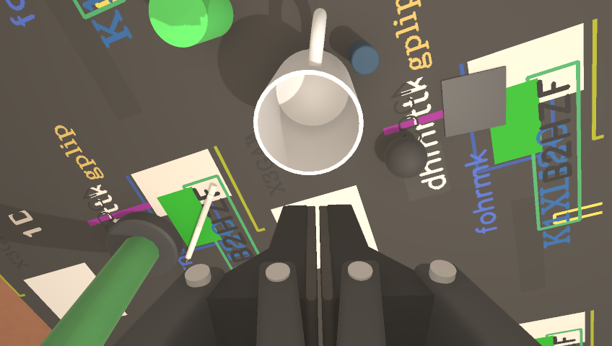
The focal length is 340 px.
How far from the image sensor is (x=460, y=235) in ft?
1.367

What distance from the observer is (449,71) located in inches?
13.02

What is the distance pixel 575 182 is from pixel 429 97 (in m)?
0.198

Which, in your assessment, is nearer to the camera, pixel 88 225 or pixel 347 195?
pixel 347 195

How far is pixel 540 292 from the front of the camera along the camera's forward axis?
1.481ft

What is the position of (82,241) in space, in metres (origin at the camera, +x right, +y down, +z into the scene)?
(-0.293, 0.090, 0.448)

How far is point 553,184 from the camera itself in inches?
14.96

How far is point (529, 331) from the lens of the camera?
0.485m

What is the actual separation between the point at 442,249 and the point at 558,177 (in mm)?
150

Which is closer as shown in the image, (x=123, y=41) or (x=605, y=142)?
(x=123, y=41)

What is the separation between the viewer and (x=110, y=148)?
0.385 metres

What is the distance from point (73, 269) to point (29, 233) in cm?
7.3

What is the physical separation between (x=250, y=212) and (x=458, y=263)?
10.74 inches

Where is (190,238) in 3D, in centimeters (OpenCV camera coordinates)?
(-14.8, 8.4, 43.8)

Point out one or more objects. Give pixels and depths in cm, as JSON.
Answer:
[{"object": "pen", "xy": [200, 220], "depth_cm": 41.6}, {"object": "cylinder", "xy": [363, 57], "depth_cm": 28.2}, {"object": "tile", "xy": [474, 101], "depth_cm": 34.1}, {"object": "ball", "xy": [405, 157], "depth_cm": 33.0}, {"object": "mug", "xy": [309, 110], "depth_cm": 35.1}]

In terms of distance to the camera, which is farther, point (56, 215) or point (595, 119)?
point (56, 215)

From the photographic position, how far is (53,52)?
1.115 feet

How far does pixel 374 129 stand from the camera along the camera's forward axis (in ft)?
1.184
